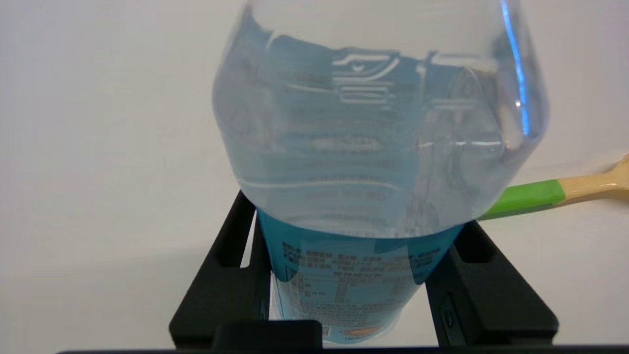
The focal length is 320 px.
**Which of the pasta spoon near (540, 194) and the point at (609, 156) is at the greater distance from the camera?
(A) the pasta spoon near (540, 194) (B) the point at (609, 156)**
B

